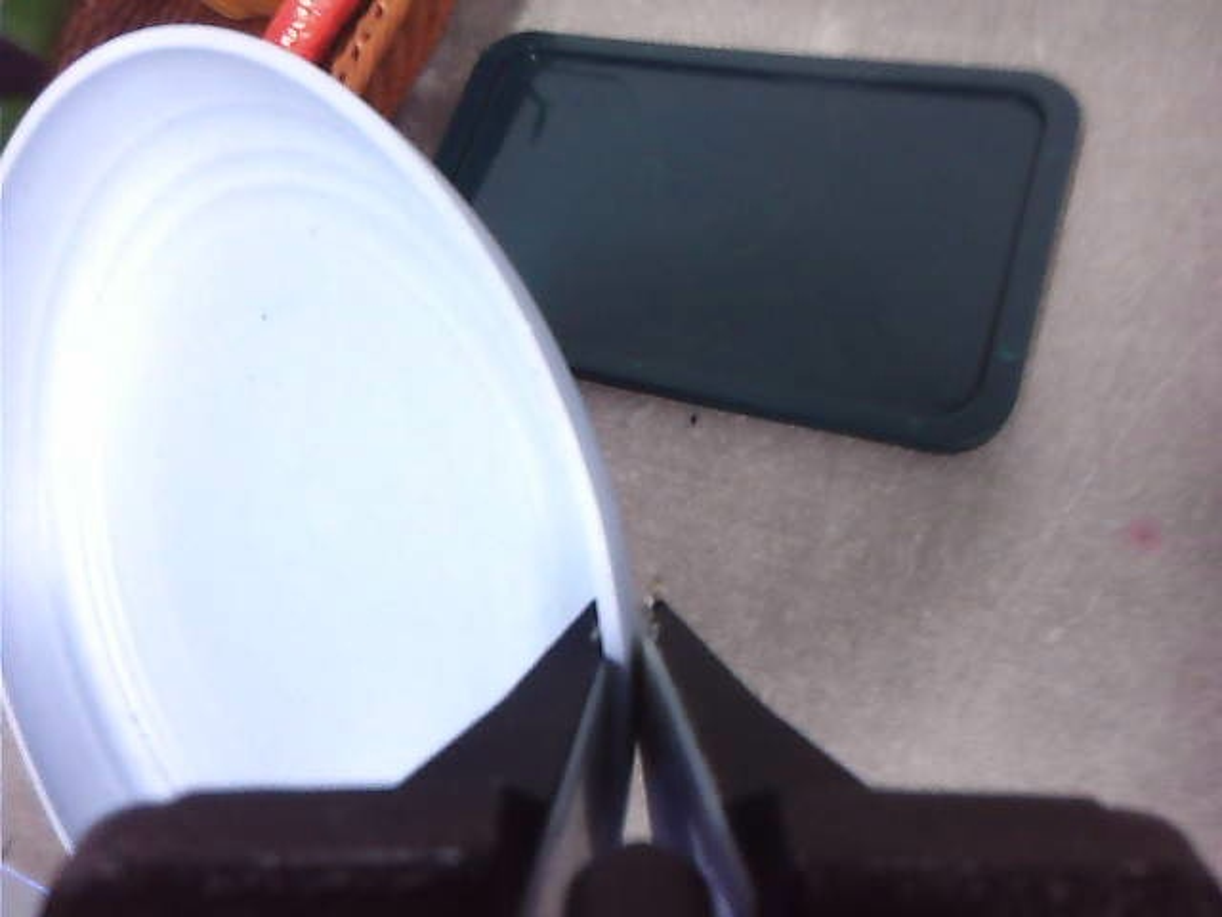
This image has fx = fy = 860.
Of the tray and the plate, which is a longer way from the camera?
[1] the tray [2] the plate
1
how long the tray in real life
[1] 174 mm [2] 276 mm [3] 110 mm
2
